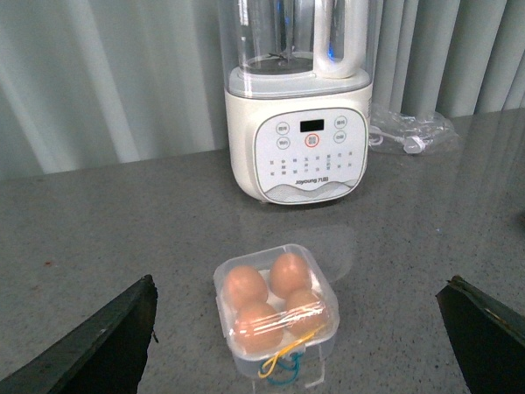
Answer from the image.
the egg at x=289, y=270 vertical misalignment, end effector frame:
5.5 in down
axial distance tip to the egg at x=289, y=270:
7.1 in
